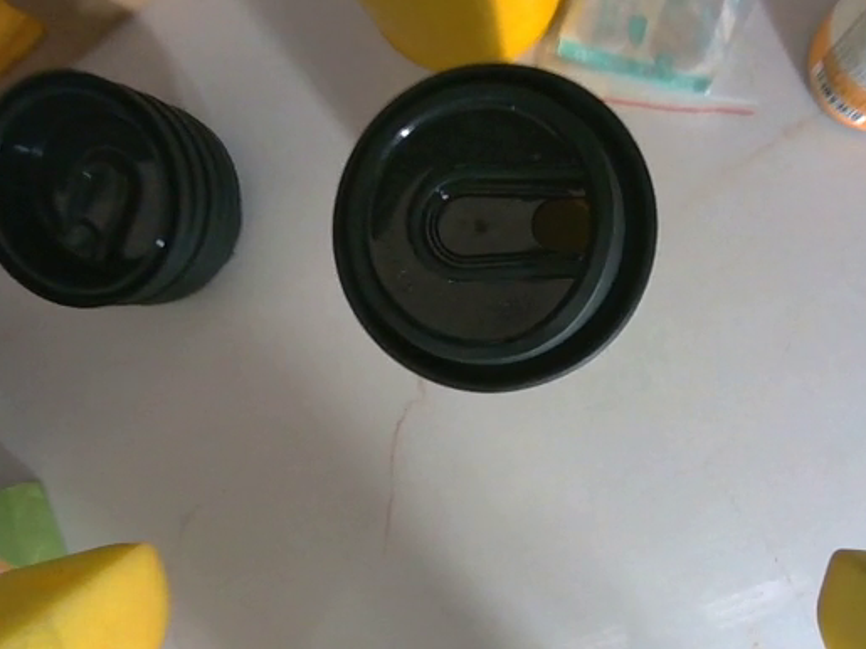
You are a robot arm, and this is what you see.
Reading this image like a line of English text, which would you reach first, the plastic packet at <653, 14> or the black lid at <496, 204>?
The black lid.

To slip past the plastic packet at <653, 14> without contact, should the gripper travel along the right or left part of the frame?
Left.

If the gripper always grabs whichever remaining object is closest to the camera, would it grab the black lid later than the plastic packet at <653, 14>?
No.

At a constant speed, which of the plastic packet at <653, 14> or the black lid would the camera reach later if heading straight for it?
The plastic packet.

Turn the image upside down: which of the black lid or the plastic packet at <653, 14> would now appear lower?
The plastic packet.

